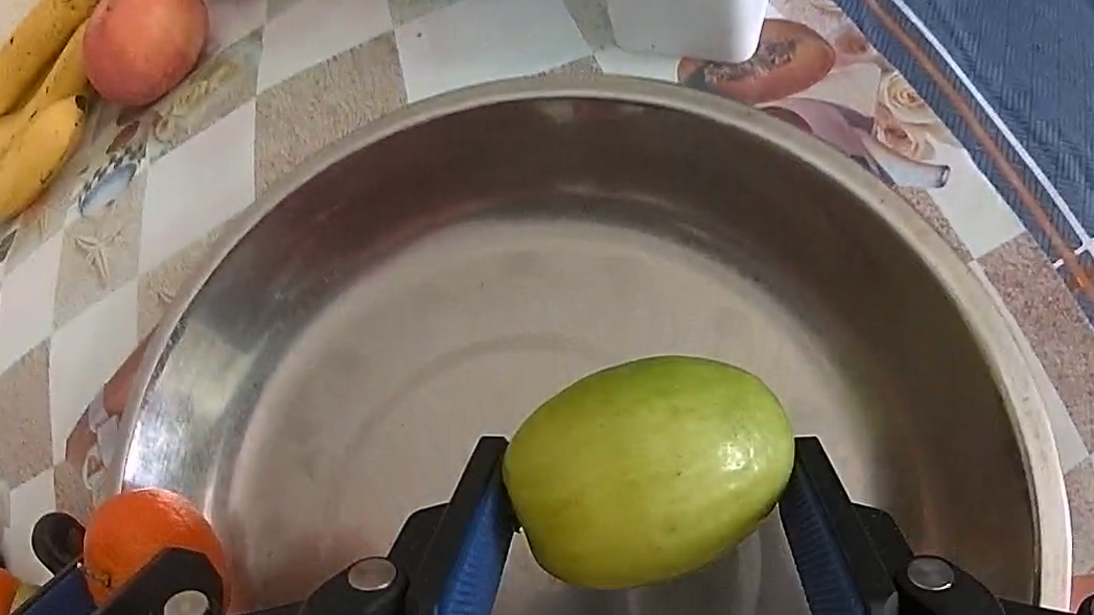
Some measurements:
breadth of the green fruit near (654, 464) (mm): 47
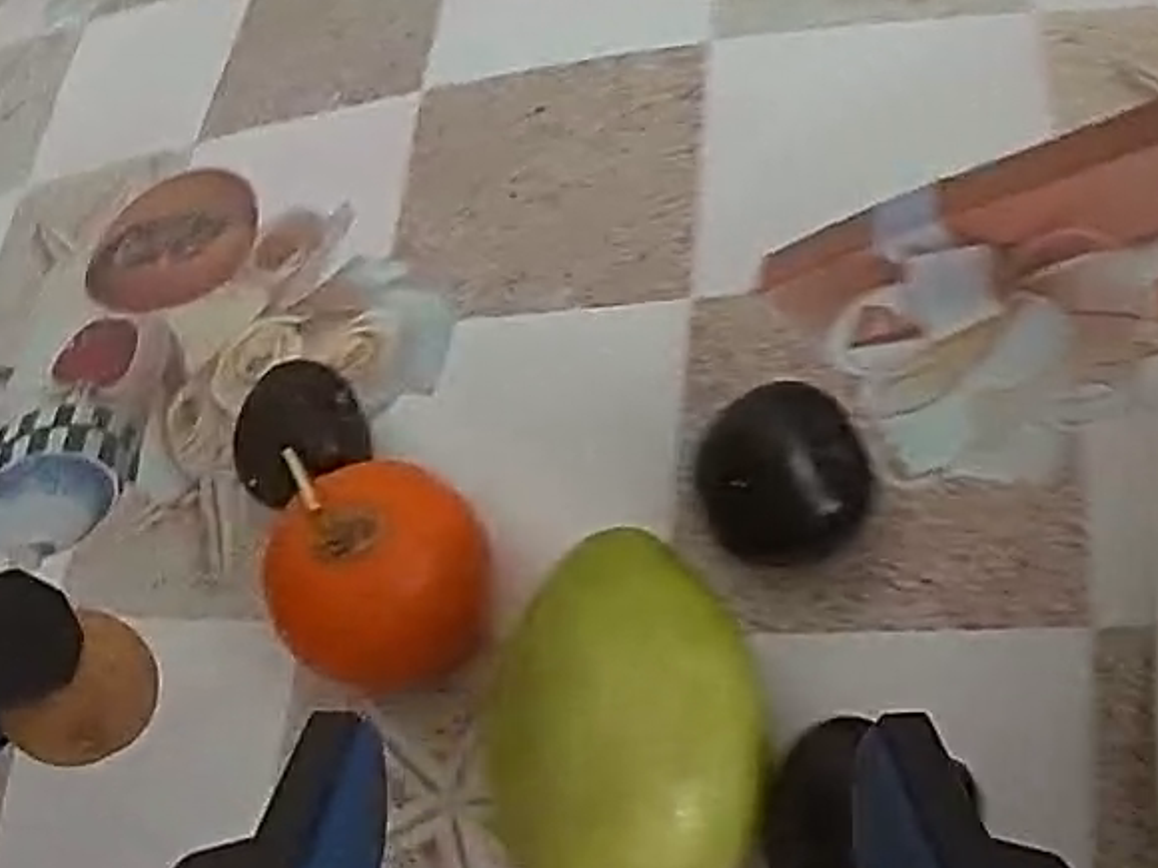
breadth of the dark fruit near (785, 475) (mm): 25
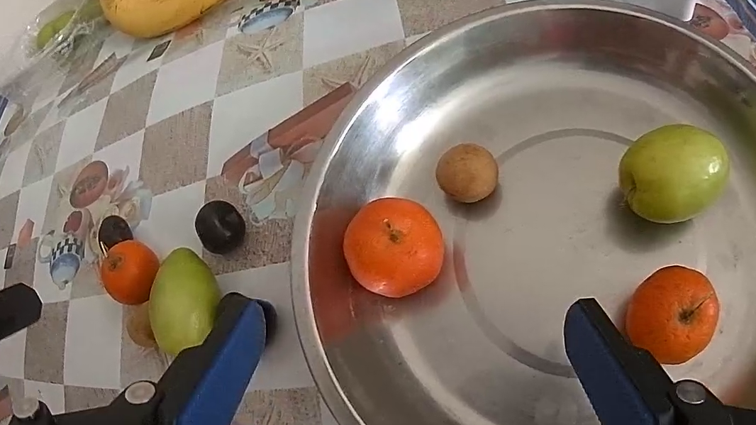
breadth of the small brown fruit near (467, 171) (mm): 26
